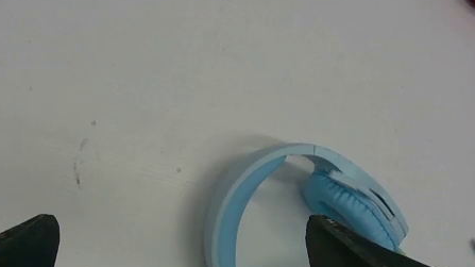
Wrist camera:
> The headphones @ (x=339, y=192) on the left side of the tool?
no
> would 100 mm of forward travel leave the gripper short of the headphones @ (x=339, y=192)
yes
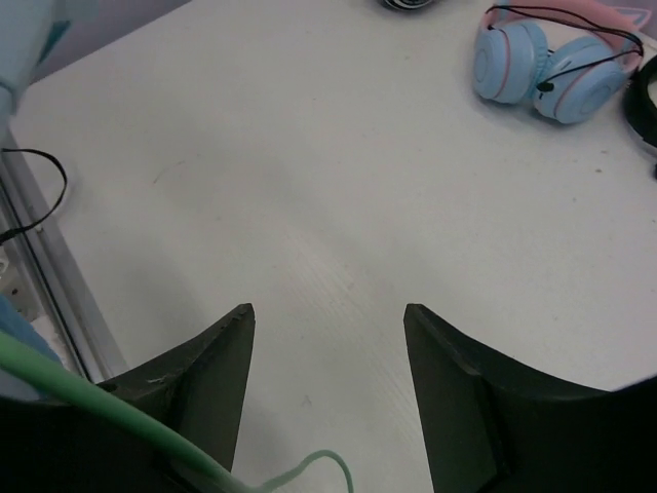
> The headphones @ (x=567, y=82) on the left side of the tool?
no
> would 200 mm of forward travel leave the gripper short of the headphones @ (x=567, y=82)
yes
